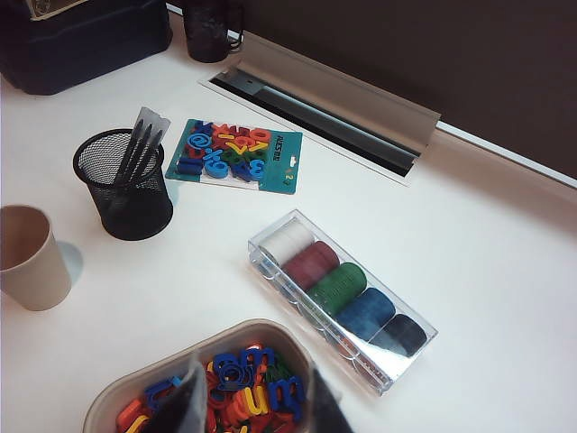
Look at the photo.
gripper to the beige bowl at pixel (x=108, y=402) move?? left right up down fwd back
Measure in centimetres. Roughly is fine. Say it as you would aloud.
Left: fifteen centimetres; down: twenty-three centimetres; forward: fourteen centimetres
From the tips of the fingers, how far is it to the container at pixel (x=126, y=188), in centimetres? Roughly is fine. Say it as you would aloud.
Thirty-seven centimetres
